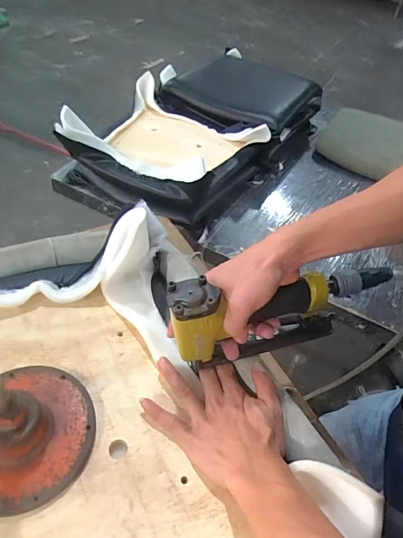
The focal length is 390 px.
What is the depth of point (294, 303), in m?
0.415
